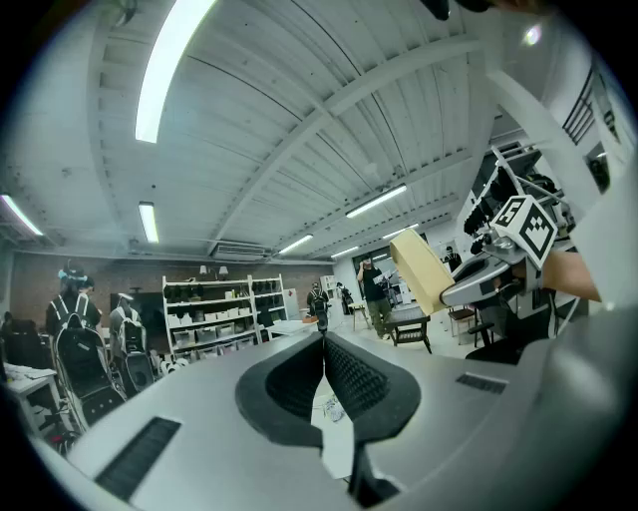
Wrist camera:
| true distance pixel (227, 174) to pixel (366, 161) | 2.08 m. |
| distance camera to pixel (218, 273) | 3.61 m. |
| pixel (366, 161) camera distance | 2.11 m. |
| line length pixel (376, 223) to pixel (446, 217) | 3.04 m. |
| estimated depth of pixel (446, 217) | 4.76 m. |
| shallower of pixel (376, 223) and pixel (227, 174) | Pixel (227, 174). |
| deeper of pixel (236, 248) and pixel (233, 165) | Pixel (236, 248). |
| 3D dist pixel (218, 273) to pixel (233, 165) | 3.06 m. |
